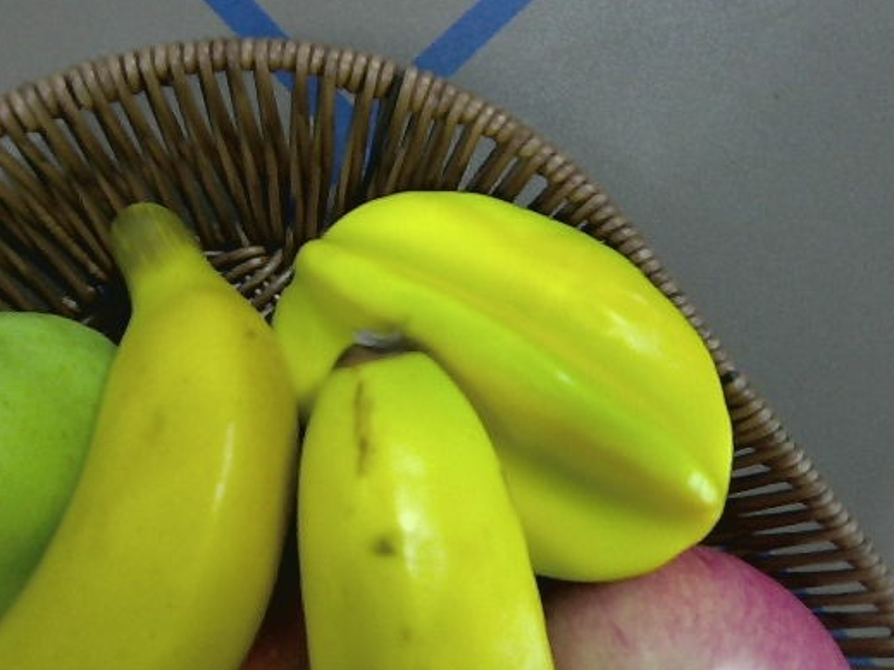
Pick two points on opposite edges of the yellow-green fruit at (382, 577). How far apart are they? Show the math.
Real span ≈ 3.7 cm
Edge pixels: (304, 594), (524, 547)
Span in the image = √((524 − 304)² + (594 − 547)²) = 225 px
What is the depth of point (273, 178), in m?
0.200
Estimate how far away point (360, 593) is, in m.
0.120
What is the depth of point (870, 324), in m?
0.226
